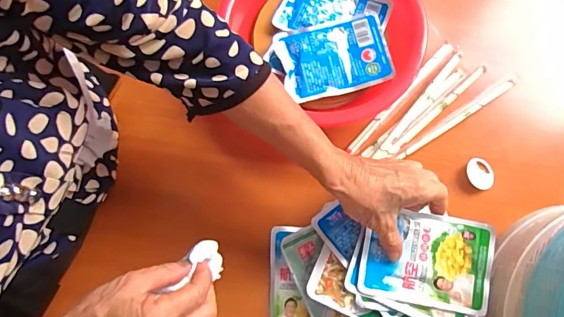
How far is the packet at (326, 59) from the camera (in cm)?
47.4
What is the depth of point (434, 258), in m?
0.403
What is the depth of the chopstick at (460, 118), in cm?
49.6
